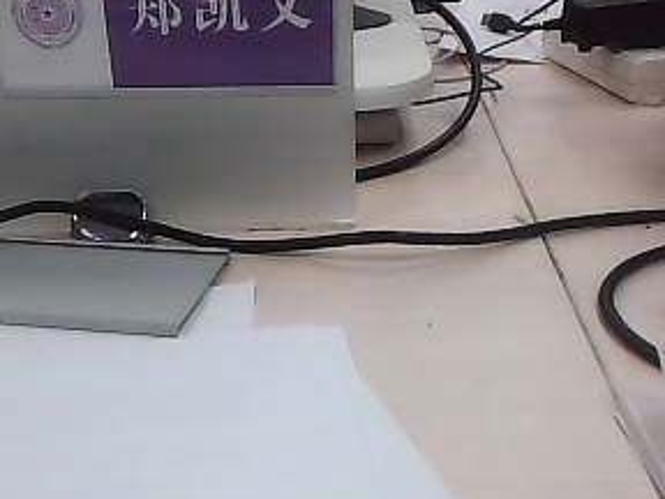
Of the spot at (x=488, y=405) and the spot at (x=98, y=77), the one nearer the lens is the spot at (x=488, y=405).
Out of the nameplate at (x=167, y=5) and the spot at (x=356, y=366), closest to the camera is the spot at (x=356, y=366).
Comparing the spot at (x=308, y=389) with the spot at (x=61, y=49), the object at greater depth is the spot at (x=61, y=49).
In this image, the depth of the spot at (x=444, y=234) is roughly 576 mm.
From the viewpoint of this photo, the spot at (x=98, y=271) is 552 mm away.
